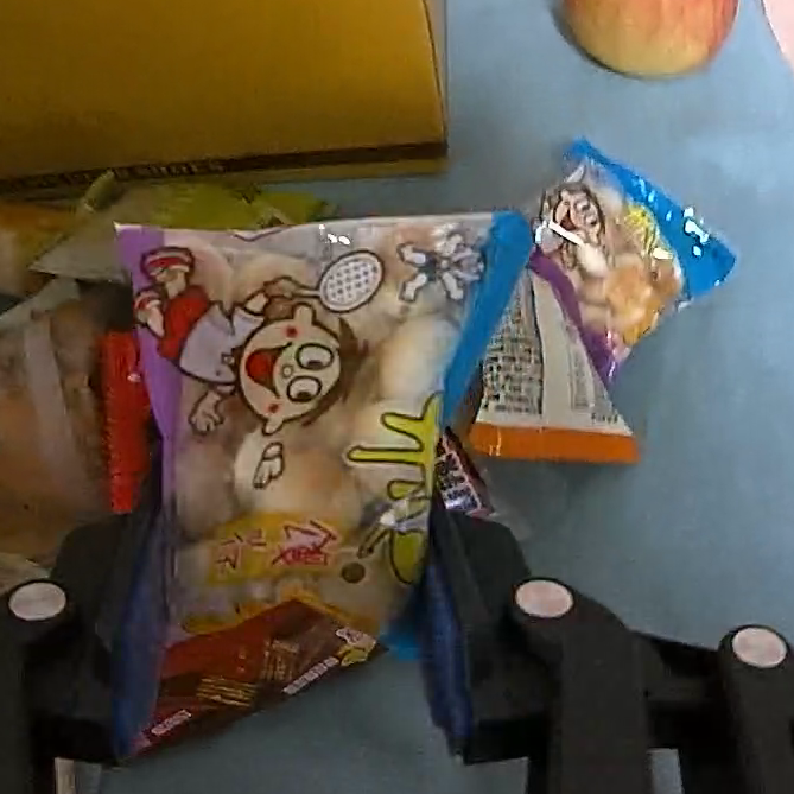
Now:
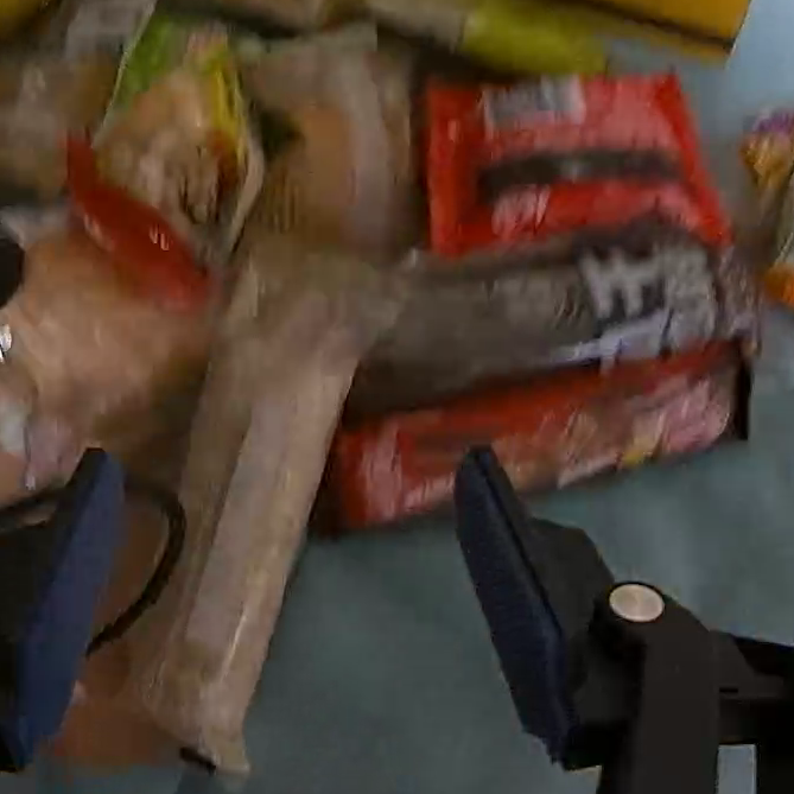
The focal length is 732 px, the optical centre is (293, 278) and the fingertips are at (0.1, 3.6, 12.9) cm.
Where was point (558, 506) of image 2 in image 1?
[295, 704]
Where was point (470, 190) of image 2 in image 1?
[142, 445]
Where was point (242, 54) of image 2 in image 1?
out of view
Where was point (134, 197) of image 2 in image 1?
out of view
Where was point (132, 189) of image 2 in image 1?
out of view
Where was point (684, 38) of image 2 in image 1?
[391, 161]
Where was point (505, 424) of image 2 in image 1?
[204, 666]
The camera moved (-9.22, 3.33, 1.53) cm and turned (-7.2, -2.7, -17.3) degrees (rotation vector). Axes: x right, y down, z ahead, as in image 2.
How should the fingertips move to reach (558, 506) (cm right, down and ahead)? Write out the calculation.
In image 1: (295, 704)
Lens distortion: too large to triangulate
Estimated depth ≈ 18.1 cm
Right of the camera ≈ 7.1 cm
Down from the camera ≈ 6.1 cm
From the fingertips = (right, down, depth) − fingertips = (7.1, 6.1, 18.1) − (0.1, 3.6, 12.9) = (7.0, 2.5, 5.2) cm
If I closed now, would that point be between the fingertips? no
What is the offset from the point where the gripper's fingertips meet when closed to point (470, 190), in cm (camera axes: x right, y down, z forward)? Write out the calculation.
In image 1: (142, 445)
Lens distortion: small
With the camera's turn undone = (142, 445) rotated by (7.2, 2.7, 17.3) degrees = (151, 305)
Disparity in x = 151 − 470 = -319 px
Pixels from centre = 151 − 293 = -142 px
Depth = (focal length × move right − pixels from centre × move ahead) ÷ disparity = (732 × (-9.22) − (-142) × 1.53) ÷ (-319) = (-6749.04 − (-217.26)) ÷ (-319) = -6531.78 ÷ (-319) = 20.5 cm
Right of the camera = (x − centre x) × depth ÷ focal length = (470 − 293) × 20.5 ÷ 732 = 5.0 cm
Down from the camera = (y − centre y) × depth ÷ focal length = (190 − 278) × 20.5 ÷ 732 = -2.5 cm
From the fingertips = (right, down, depth) − fingertips = (5.0, -2.5, 20.5) − (0.1, 3.6, 12.9) = (4.9, -6.1, 7.6) cm
If I closed now, would that point be between the fingertips? no
